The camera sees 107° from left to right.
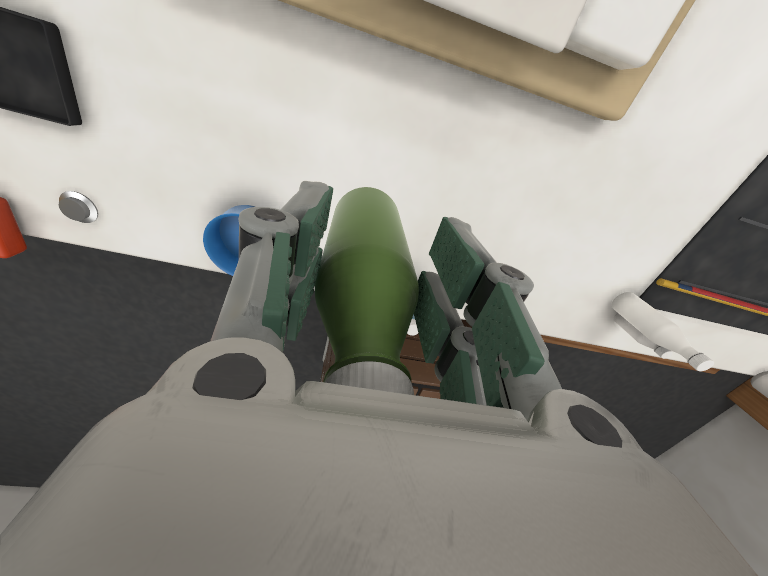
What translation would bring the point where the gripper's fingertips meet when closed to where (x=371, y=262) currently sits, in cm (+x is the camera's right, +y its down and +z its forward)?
(-0.2, -0.2, -0.5)

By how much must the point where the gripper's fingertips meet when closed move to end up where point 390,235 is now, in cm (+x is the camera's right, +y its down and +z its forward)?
(0.6, -1.8, 1.9)

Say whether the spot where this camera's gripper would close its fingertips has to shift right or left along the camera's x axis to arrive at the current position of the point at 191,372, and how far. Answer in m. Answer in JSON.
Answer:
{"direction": "left", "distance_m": 0.021}

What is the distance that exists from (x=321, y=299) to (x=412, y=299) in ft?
0.132

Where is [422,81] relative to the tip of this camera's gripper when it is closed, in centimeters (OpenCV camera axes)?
(6.1, -29.9, 30.1)

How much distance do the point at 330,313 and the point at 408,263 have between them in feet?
0.146

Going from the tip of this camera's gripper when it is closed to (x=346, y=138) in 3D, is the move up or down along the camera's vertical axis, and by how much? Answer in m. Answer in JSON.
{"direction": "up", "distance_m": 0.233}

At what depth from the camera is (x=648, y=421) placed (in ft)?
7.914

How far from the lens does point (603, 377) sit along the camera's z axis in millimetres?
2066

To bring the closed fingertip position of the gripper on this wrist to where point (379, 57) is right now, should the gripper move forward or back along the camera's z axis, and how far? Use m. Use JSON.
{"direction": "forward", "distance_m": 0.283}

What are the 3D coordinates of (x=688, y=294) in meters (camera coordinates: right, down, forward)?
(0.705, 0.015, 0.667)

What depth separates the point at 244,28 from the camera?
38.9 cm

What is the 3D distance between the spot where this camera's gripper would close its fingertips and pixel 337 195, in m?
0.424

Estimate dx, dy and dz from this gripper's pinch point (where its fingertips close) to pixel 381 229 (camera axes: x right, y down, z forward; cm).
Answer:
(0.2, -2.1, 2.1)

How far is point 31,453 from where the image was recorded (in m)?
2.250

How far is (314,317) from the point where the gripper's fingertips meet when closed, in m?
1.580

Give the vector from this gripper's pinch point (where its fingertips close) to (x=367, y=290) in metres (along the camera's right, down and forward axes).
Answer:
(-0.003, 0.010, -0.015)

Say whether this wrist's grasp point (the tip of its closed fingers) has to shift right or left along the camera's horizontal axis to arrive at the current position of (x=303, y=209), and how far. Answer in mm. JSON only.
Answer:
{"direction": "left", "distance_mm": 23}

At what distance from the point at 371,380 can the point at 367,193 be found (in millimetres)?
150

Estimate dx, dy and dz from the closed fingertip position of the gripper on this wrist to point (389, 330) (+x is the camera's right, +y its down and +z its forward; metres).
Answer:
(0.005, 0.025, -0.022)
